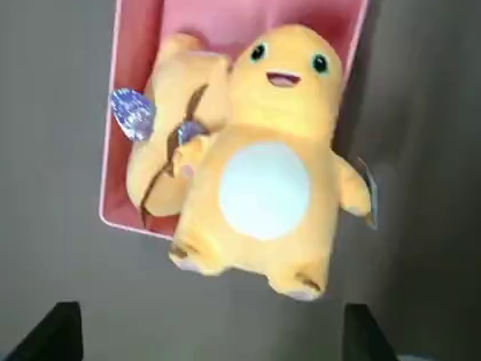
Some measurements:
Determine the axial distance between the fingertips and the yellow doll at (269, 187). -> 21.5 cm
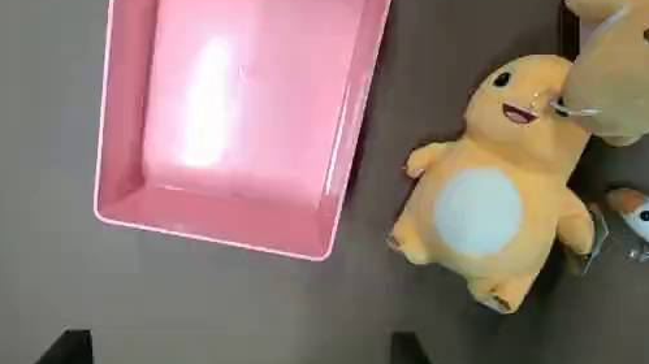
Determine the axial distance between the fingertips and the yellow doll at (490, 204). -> 31.8 cm
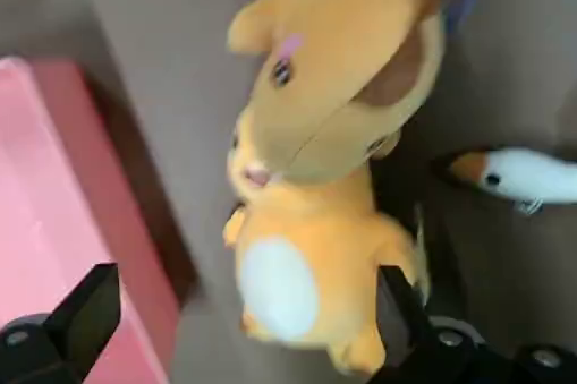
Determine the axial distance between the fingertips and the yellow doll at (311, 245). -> 18.4 cm
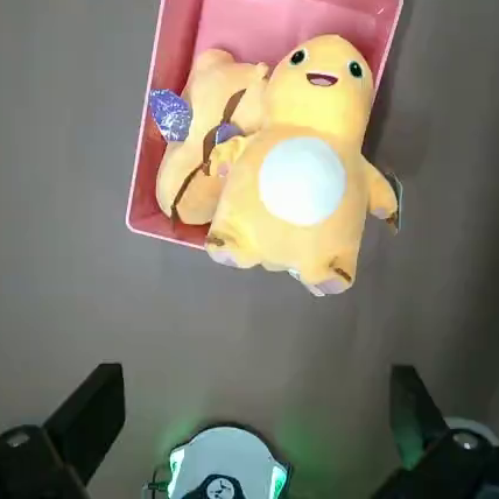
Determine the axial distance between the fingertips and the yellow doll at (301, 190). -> 24.4 cm
